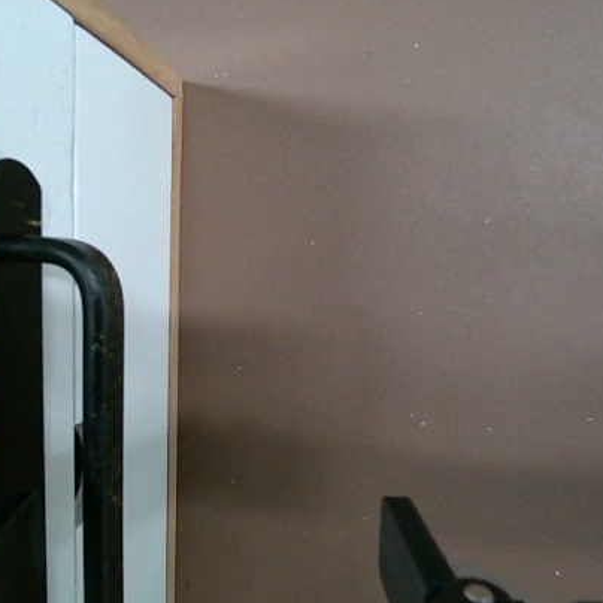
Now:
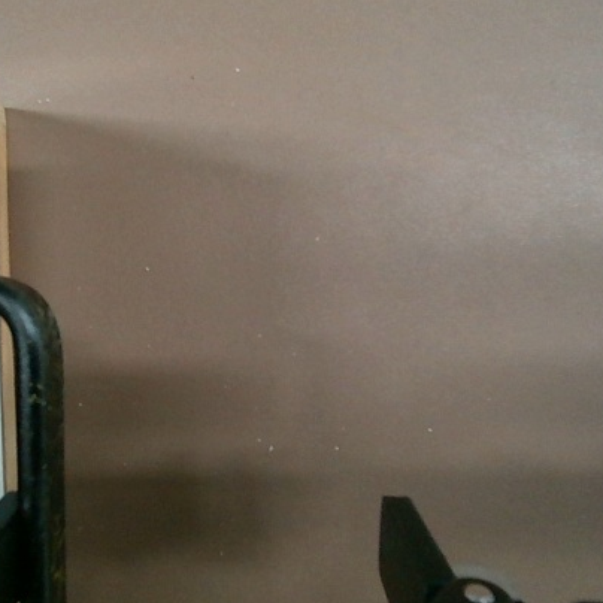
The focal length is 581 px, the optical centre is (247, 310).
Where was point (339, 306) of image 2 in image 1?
[505, 290]
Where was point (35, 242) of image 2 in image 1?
[204, 212]
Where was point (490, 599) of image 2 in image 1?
on the gripper
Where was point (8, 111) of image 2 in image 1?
[186, 85]
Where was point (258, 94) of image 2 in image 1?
[437, 72]
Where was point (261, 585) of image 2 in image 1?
hidden
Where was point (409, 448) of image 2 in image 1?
[566, 436]
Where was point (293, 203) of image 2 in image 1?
[464, 184]
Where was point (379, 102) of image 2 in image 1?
[567, 81]
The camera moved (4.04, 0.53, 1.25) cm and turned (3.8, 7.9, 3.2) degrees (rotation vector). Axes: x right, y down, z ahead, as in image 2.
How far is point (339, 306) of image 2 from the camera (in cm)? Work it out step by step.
Same point in image 1: (505, 290)
Lens distortion: small
Corrected for the turn = (505, 290) rotated by (-3.8, -7.9, -3.2) degrees = (414, 317)
Disparity in x = 414 - 339 = 75 px
Pixels from centre = 414 - 247 = 167 px
Depth = (focal length * move right - pixels from centre * move ahead) / disparity = (581 * 4.04 - 167 * 1.25) / 75 = (2347.24 - 208.75) / 75 = 2138.49 / 75 = 28.5 cm
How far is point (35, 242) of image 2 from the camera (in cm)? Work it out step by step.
Same point in image 1: (204, 212)
Lens distortion: small
Corrected for the turn = (204, 212) rotated by (-3.8, -7.9, -3.2) degrees = (118, 255)
Disparity in x = 118 - 35 = 83 px
Pixels from centre = 118 - 247 = -129 px
Depth = (focal length * move right - pixels from centre * move ahead) / disparity = (581 * 4.04 - (-129) * 1.25) / 83 = (2347.24 - (-161.25)) / 83 = 2508.49 / 83 = 30.2 cm
